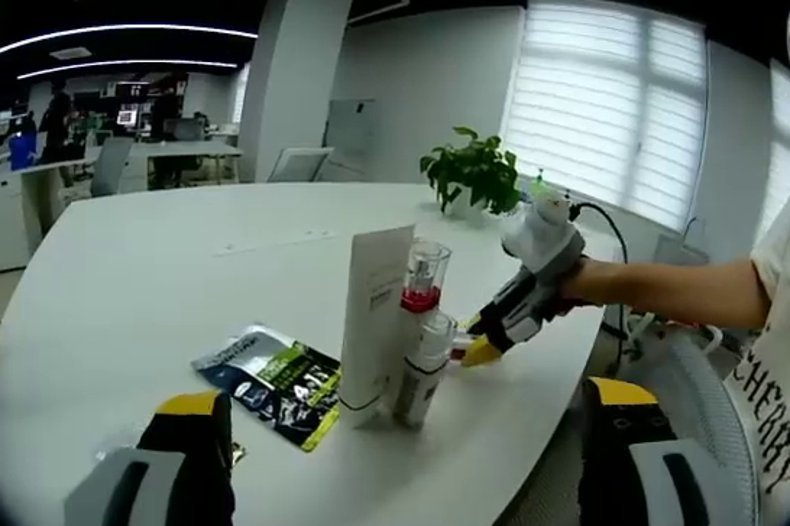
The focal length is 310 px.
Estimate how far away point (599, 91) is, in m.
1.84
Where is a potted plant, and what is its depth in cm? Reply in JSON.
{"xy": [476, 168], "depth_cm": 99.0}
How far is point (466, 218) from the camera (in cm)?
111.5
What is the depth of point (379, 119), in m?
3.26
